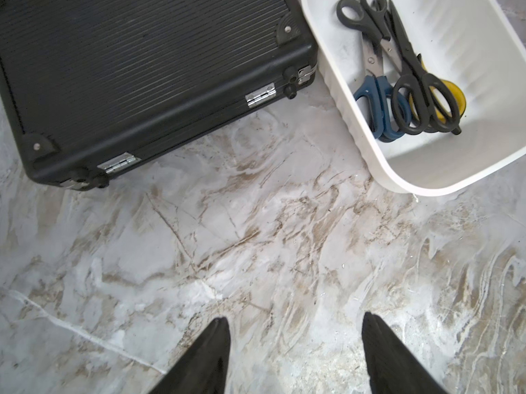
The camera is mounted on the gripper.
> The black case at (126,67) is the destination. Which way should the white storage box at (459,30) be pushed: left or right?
left
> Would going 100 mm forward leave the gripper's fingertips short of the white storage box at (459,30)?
yes
